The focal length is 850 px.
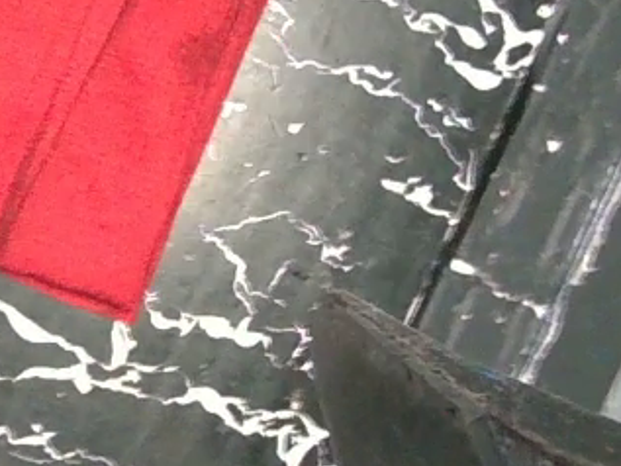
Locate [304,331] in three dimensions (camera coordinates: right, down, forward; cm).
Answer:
(-0.5, 4.6, 41.4)

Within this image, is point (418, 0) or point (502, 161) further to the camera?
point (502, 161)

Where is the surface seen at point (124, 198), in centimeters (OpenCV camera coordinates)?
(-7.8, -1.4, 35.3)

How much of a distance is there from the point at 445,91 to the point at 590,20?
0.088 m

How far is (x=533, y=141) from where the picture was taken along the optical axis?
0.457 m

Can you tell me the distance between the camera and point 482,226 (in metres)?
0.450

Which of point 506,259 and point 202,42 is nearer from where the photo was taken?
point 202,42

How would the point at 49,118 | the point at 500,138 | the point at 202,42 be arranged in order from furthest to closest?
1. the point at 500,138
2. the point at 202,42
3. the point at 49,118

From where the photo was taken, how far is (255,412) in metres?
0.408

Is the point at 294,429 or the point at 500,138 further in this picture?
the point at 500,138

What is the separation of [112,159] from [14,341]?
0.294 feet

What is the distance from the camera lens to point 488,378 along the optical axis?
110 mm

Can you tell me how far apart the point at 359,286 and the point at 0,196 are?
17.9 cm

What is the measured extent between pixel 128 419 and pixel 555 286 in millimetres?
230

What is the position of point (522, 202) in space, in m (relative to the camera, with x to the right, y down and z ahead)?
(0.100, -0.016, 0.459)

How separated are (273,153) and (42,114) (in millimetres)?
110

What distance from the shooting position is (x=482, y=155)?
1.458ft

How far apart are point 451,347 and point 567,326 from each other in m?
0.066

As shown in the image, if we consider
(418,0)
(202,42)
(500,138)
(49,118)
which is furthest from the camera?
(500,138)

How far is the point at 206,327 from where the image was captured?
390mm

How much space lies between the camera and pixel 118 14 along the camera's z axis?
1.121 ft

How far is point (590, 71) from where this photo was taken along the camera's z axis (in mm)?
467

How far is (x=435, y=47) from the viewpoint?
42.5cm
